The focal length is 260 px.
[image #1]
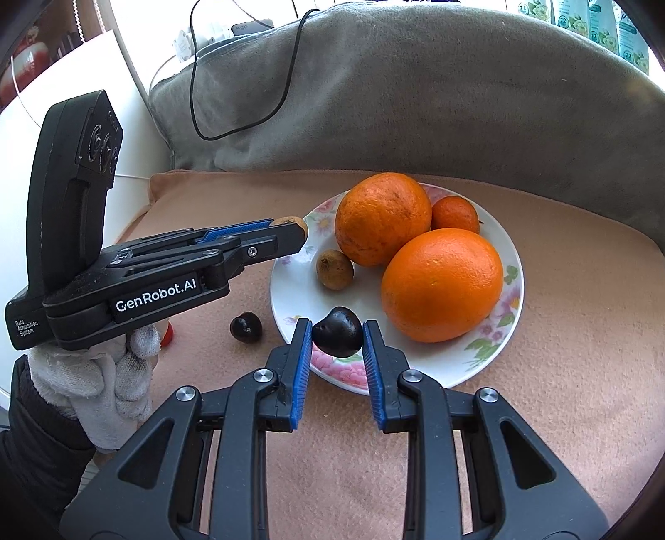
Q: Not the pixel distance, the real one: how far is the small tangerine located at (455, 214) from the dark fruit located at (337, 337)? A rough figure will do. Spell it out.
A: Eleven centimetres
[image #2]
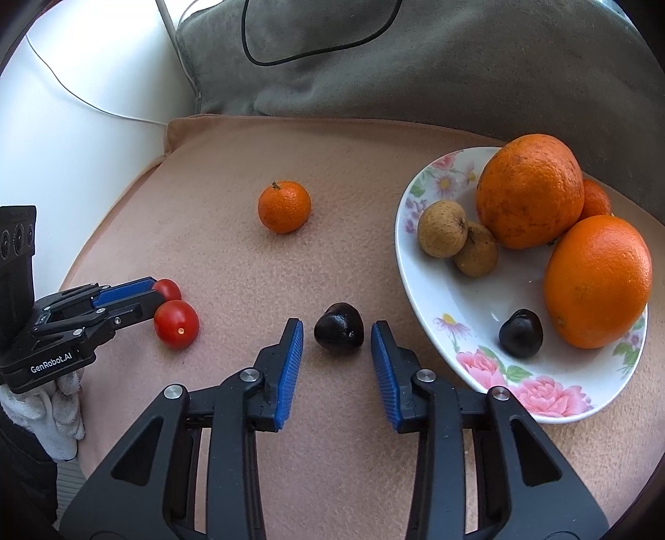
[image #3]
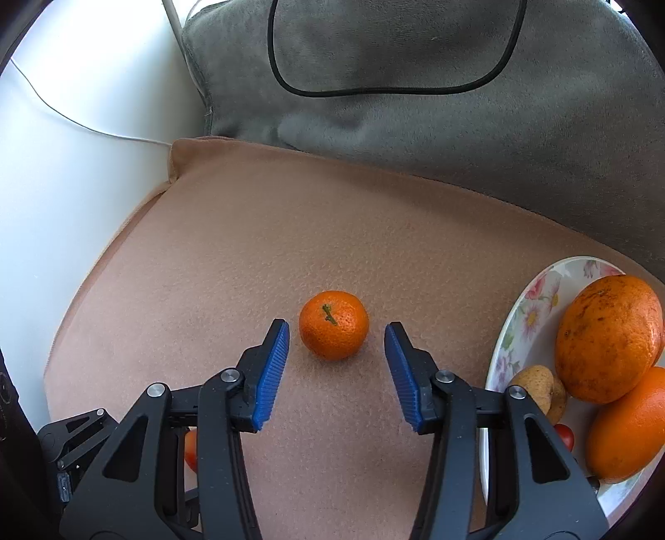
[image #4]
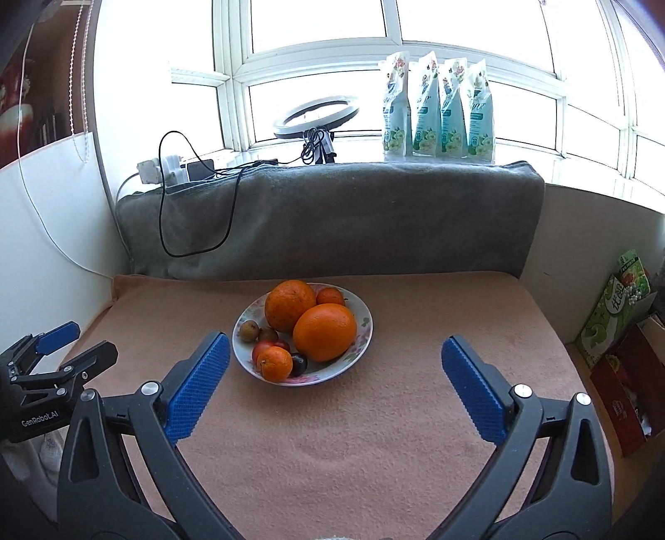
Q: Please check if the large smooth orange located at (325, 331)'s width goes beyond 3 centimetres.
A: Yes
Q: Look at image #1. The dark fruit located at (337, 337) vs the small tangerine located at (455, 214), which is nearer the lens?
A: The dark fruit
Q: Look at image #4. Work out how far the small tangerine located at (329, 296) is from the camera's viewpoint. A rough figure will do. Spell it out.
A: Thirty-three centimetres
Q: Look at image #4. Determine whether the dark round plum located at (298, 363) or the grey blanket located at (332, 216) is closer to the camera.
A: The dark round plum
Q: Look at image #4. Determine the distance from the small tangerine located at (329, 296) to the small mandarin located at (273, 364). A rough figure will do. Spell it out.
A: Thirteen centimetres
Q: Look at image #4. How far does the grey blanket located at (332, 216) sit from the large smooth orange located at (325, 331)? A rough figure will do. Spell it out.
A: Seventeen centimetres
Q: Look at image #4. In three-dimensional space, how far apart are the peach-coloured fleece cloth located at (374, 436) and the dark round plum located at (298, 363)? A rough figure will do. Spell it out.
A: Eleven centimetres
